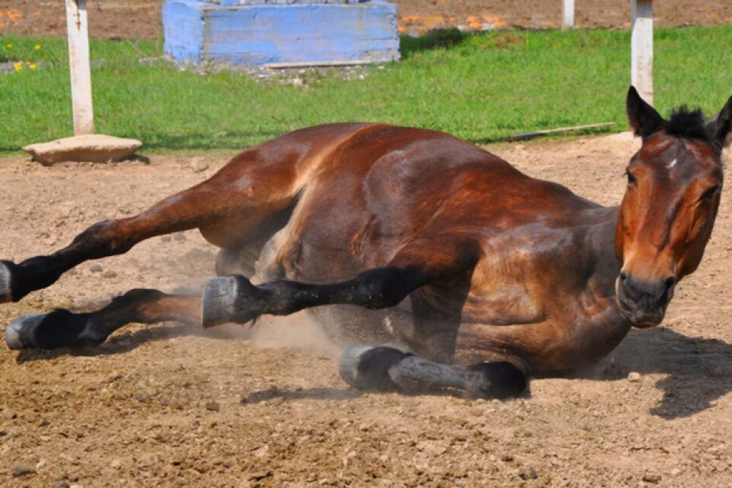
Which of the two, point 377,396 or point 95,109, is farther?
point 95,109

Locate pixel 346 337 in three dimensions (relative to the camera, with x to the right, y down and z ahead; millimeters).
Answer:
(-92, 436, 10184)

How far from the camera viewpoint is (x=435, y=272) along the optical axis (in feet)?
28.9

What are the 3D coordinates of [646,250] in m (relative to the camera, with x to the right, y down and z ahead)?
(0.95, 0.02, 7.42)

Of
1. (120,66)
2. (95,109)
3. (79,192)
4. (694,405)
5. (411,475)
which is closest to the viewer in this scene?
(411,475)

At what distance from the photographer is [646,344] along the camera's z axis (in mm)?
10424

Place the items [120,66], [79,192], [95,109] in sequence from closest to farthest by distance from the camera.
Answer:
[79,192] < [95,109] < [120,66]

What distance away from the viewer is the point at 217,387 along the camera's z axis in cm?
892

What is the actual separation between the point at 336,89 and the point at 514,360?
15.0 metres

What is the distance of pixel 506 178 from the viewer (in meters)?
10.1

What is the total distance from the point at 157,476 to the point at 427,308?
98.9 inches

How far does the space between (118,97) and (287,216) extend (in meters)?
11.3

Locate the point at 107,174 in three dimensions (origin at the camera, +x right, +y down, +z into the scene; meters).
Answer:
(-1.96, -0.52, 16.67)

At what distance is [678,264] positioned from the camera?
7.54 m

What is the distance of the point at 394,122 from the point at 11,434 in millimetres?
12264

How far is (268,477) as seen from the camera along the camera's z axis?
7086 millimetres

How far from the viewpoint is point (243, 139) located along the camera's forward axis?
1900cm

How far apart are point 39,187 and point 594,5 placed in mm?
23623

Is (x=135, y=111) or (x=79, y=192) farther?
(x=135, y=111)

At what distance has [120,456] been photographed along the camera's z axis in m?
7.48

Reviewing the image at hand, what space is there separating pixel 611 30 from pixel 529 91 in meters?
8.57

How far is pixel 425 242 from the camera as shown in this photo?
923 cm

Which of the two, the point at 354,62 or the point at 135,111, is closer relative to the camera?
the point at 135,111
